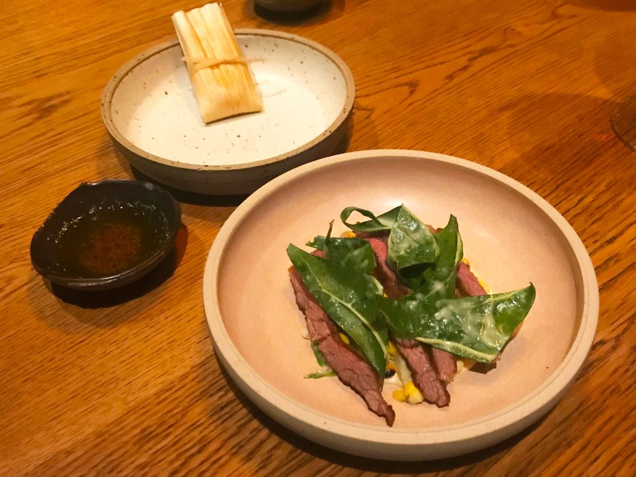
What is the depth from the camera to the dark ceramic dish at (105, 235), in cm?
34.6
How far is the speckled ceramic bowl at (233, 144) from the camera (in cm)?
43.9
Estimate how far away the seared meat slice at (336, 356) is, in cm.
28.1
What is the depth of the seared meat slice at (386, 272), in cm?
31.0
